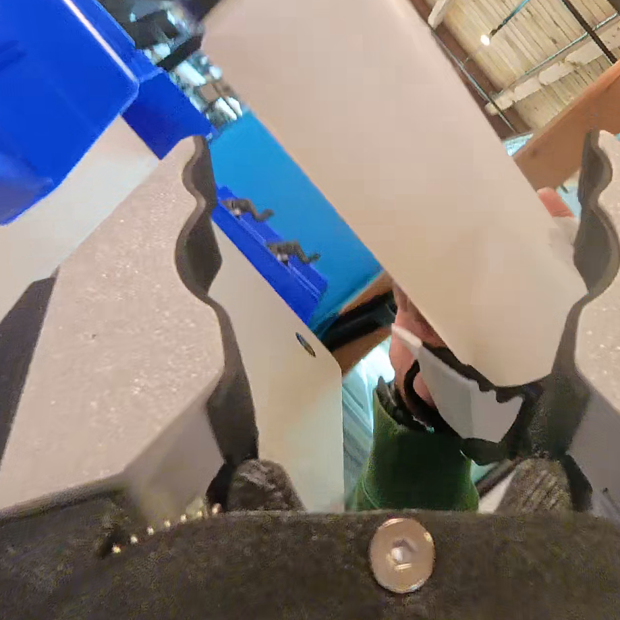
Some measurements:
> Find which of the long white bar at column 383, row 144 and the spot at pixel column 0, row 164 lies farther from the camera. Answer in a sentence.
Between the long white bar at column 383, row 144 and the spot at pixel column 0, row 164, the greater distance from the camera belongs to the spot at pixel column 0, row 164.
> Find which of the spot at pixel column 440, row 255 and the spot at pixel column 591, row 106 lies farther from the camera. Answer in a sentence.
Between the spot at pixel column 440, row 255 and the spot at pixel column 591, row 106, the greater distance from the camera belongs to the spot at pixel column 591, row 106.
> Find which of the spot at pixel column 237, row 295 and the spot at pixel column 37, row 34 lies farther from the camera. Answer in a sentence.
Between the spot at pixel column 237, row 295 and the spot at pixel column 37, row 34, the greater distance from the camera belongs to the spot at pixel column 237, row 295.
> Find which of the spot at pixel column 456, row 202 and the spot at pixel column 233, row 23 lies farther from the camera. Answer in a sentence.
Between the spot at pixel column 456, row 202 and the spot at pixel column 233, row 23, the greater distance from the camera belongs to the spot at pixel column 456, row 202.
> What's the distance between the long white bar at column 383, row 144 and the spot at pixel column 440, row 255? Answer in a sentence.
The spot at pixel column 440, row 255 lies at a distance from the long white bar at column 383, row 144 of about 1.8 inches.
